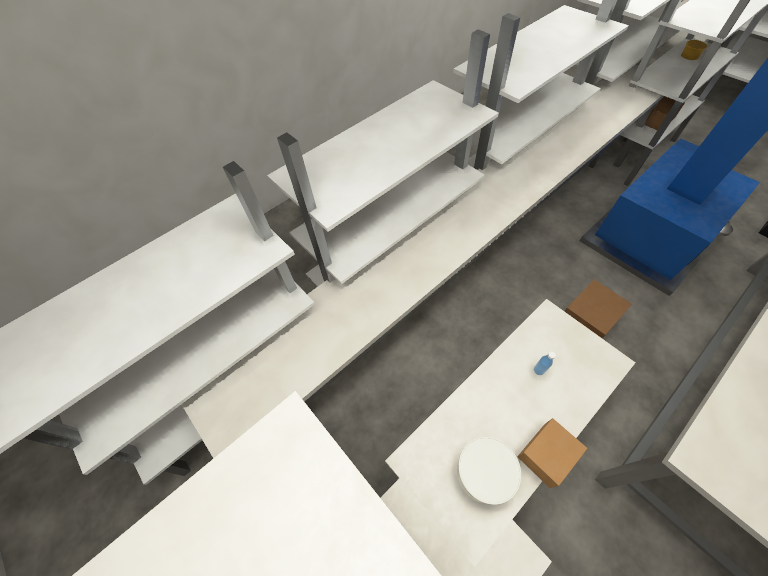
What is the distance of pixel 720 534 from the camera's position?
2230 millimetres

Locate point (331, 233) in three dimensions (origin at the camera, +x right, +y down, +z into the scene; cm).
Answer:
(-32.6, -33.9, 231.4)

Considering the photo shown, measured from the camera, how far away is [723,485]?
1639mm

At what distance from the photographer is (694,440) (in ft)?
5.71

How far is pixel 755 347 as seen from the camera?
197.0cm

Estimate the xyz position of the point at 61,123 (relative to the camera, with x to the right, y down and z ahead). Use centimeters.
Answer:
(-200.7, -102.4, 231.8)

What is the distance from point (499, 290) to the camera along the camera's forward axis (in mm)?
3227

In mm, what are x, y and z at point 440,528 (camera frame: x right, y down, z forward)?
(246, 1046, 1620)

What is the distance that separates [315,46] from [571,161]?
7.502 feet

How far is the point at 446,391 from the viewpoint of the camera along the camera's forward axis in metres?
2.77

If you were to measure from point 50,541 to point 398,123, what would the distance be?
11.142 ft

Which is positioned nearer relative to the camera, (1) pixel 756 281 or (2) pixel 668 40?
(1) pixel 756 281

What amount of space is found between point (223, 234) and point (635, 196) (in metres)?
3.09

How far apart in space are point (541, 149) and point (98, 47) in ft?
9.90

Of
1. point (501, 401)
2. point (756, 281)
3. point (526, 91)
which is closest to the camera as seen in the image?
point (501, 401)

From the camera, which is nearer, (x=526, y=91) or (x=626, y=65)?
(x=526, y=91)

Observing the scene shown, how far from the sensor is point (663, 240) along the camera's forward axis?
2.97 m

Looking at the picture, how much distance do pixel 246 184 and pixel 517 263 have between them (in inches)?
102.30

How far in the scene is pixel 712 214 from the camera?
2862 mm

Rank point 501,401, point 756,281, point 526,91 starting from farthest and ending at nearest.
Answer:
point 756,281
point 526,91
point 501,401

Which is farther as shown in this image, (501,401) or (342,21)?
(342,21)

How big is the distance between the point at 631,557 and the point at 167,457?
274.1 cm

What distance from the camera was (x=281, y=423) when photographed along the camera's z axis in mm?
1337
